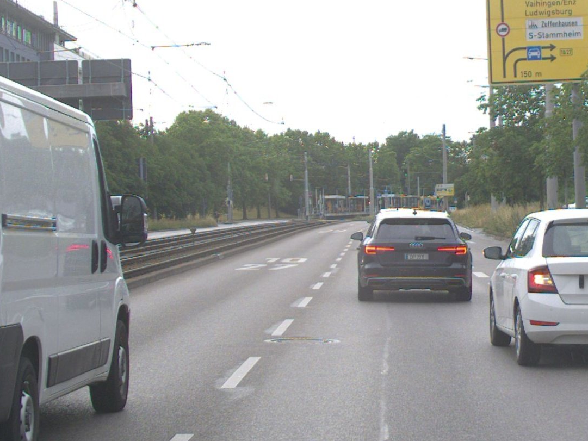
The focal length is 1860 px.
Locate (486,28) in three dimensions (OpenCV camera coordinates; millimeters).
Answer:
(5857, -5812, 56496)

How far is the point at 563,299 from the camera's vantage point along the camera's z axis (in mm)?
16062

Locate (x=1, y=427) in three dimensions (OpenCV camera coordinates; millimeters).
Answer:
(-1330, 934, 8547)

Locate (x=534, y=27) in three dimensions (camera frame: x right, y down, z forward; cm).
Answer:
(729, -583, 5634)

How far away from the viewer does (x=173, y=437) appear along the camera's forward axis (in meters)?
12.0

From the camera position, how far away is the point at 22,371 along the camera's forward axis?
32.0 ft

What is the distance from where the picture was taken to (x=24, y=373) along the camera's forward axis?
9.74 metres

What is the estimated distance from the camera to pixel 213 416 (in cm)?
1321

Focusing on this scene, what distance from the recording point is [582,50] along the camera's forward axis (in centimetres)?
5613

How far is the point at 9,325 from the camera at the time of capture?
923 cm

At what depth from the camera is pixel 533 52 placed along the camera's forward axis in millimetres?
56340

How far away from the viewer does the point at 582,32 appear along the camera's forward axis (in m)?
56.1

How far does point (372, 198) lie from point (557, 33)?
29755mm

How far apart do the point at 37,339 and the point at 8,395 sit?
0.87 metres
